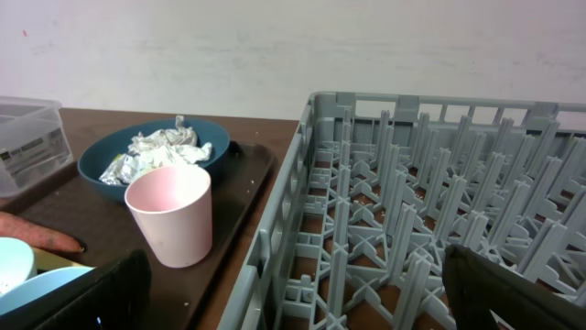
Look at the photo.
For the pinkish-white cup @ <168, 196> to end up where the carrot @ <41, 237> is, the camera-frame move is 134 millimeters left, 44 millimeters down and 1 millimeter forward.
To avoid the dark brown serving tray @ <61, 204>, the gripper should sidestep right.
